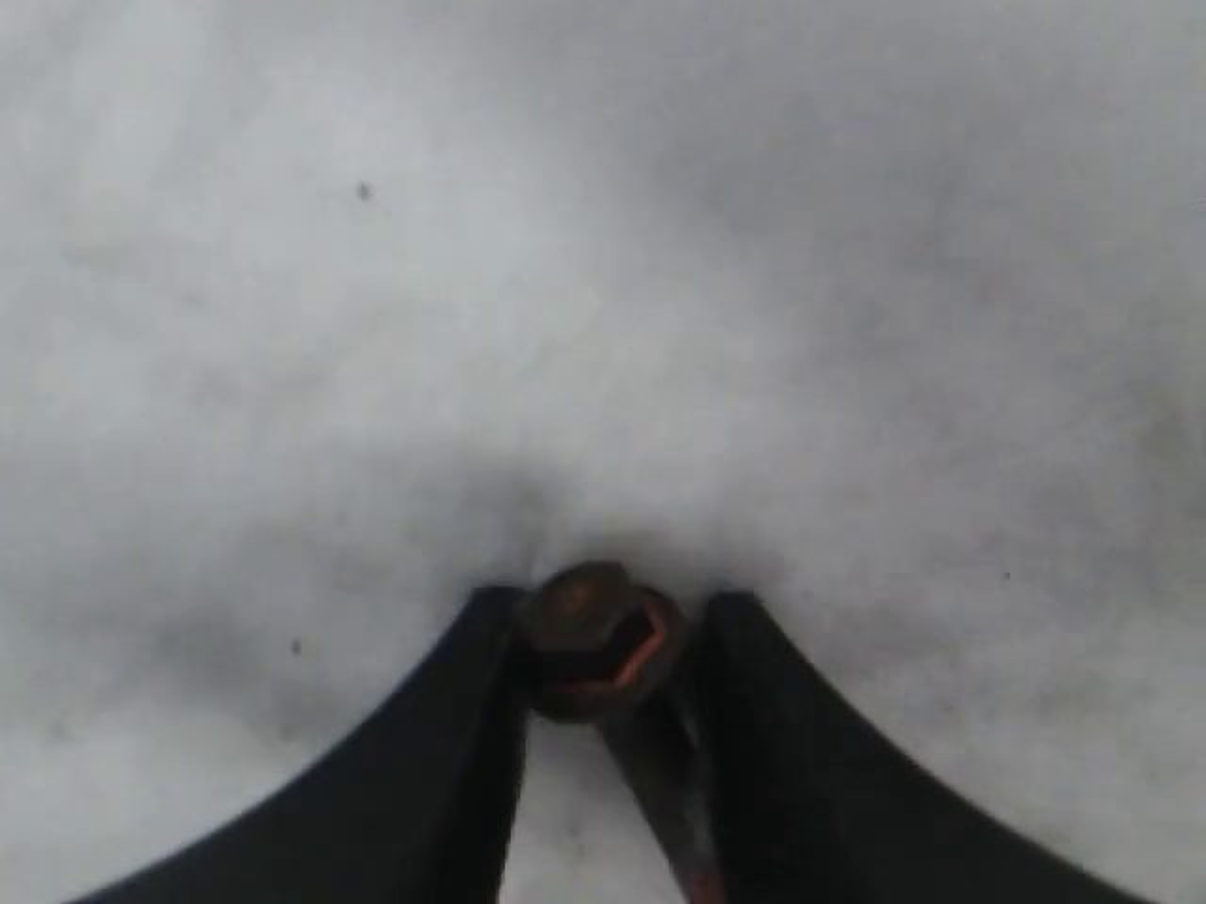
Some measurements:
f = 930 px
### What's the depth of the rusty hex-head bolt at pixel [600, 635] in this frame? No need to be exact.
0.10 meters.

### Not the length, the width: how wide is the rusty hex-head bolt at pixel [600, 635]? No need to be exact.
0.02 meters.

